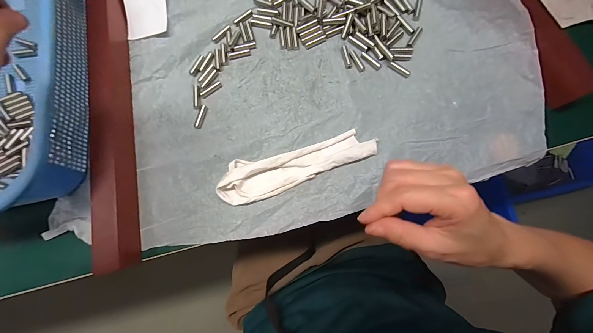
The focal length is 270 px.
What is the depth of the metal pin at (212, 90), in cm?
32.7
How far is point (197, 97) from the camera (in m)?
0.32
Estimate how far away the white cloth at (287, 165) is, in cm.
29.4
